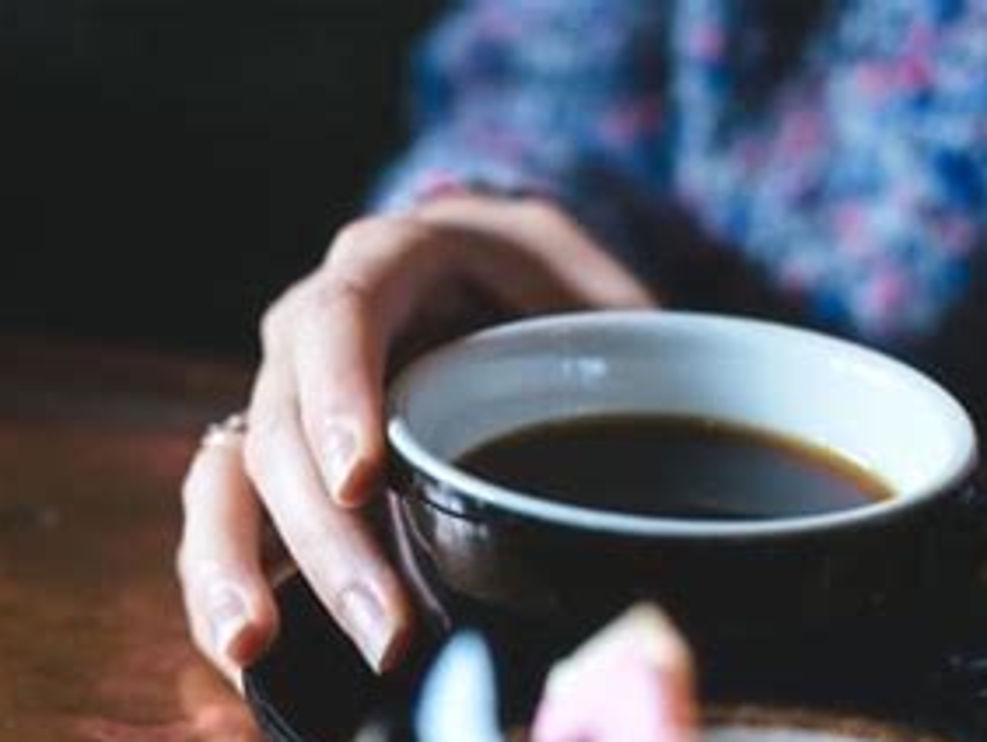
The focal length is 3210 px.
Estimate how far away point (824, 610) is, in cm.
53.0
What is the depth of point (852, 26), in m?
0.849
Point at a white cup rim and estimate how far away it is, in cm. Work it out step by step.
Pixel: (670, 327)
Edge pixels: (390, 411), (971, 439)
Span in the image = √((971 − 390)² + (439 − 411)²) = 582 px
Physical span ≈ 10.5 cm
Distance from the camera = focal length × physical span / span in the image = 3210 × 10.5 / 582 = 57.9 cm
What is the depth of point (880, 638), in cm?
54.3
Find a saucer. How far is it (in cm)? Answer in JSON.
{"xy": [351, 694], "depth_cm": 57.8}
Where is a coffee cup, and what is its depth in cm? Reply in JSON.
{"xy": [726, 558], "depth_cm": 51.7}
